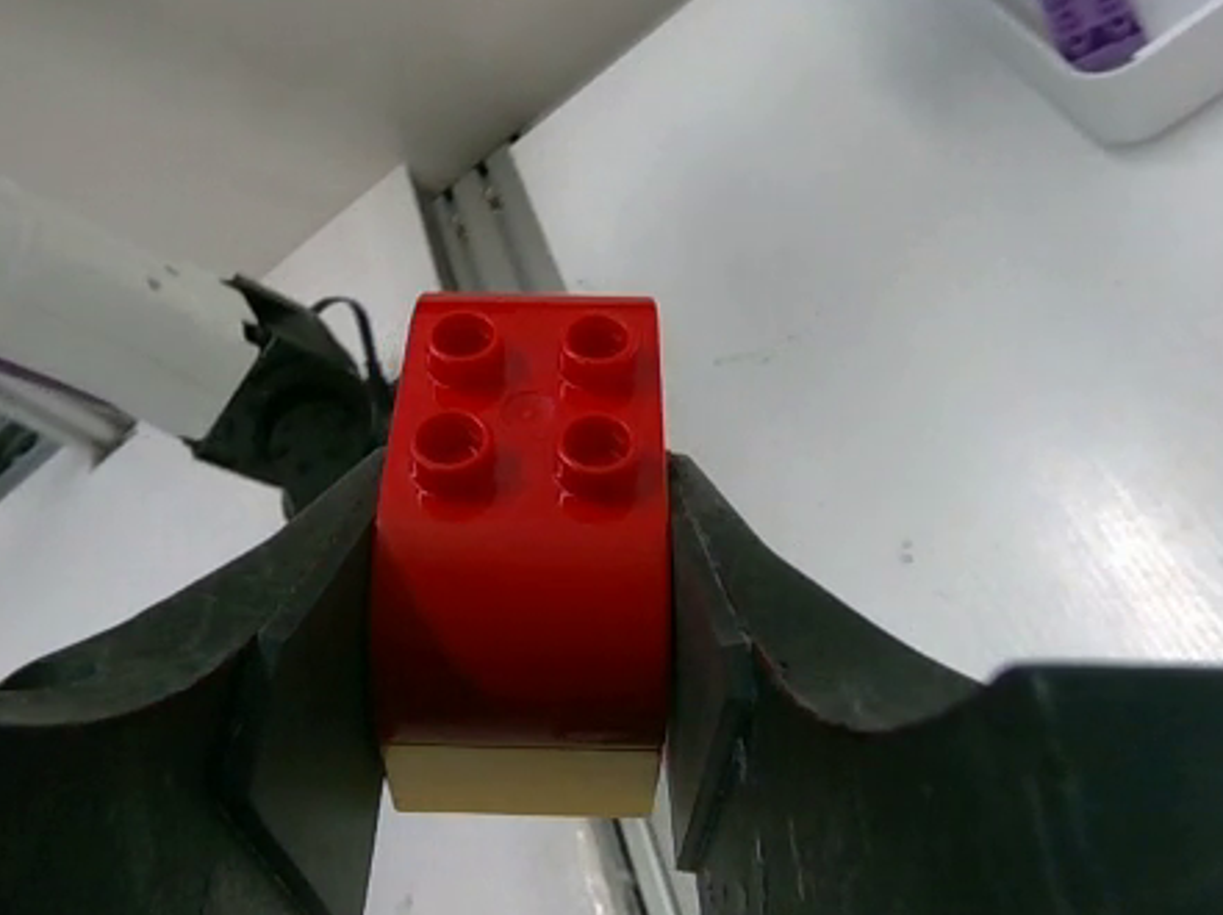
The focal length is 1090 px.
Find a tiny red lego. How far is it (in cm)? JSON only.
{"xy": [522, 575], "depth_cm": 11.3}
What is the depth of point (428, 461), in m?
0.116
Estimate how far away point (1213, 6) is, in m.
0.384
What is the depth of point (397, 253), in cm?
69.2
